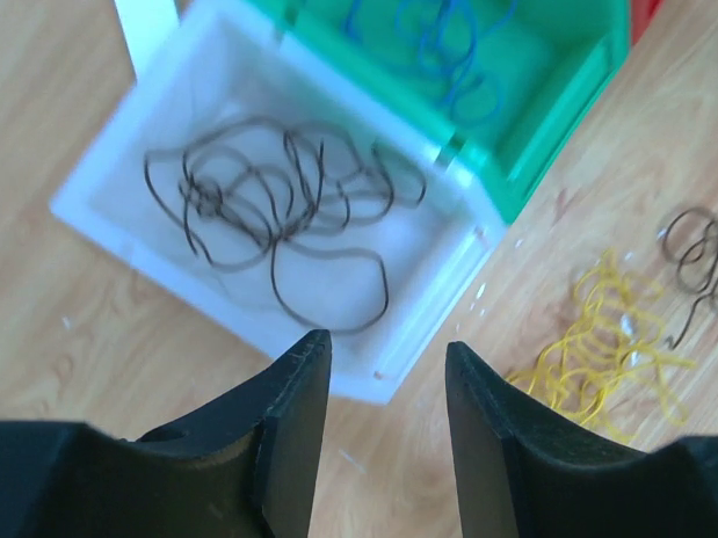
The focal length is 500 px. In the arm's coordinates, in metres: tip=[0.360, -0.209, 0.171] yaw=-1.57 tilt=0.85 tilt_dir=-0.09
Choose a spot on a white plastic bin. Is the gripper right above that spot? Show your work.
White plastic bin: at (231, 70)
Going straight down, the gripper lands at: (364, 307)
Gap right in the image ≈ -0.072 m
Gap up in the image ≈ 0.123 m
Image right, in the arm's axes = (cos(yaw), sin(yaw)) = (cos(-1.57), sin(-1.57)) = (0.001, -1.000)
Image up, in the arm's axes = (-sin(yaw), cos(yaw)) = (1.000, 0.001)
Move = gap right · image right + gap up · image up = -0.072 · (0.001, -1.000) + 0.123 · (1.000, 0.001) = (0.123, 0.072) m
New position = tip + move = (0.360, -0.209) + (0.123, 0.072) = (0.483, -0.137) m
Length of the move = √(0.123² + 0.072²) = 0.143 m
Lined up (within 0.02 m)? 0.143 ≥ 0.02, so no
